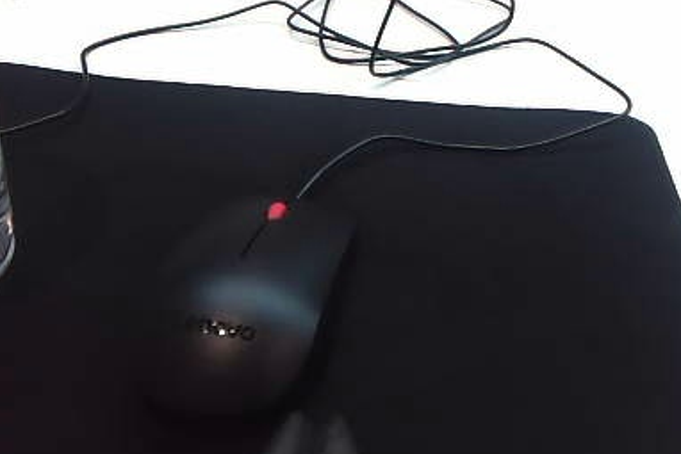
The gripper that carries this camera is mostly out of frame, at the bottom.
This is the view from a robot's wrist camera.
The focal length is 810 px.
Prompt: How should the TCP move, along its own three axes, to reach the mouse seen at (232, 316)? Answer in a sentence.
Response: Move the gripper 44 mm left, 96 mm down and 121 mm forward.

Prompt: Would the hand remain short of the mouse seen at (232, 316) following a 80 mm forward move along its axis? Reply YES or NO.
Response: YES.

